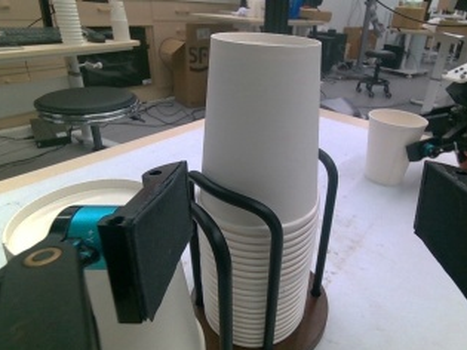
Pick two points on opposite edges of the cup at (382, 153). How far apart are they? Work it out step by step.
Actual span ~ 10.8 cm
Opposite edges: (371, 180), (400, 112)
Span in the image = sqrt((400 - 371)**2 + (180 - 112)**2) = 74 px
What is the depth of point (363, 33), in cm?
454.7
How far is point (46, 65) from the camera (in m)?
1.913
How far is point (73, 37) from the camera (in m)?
1.342
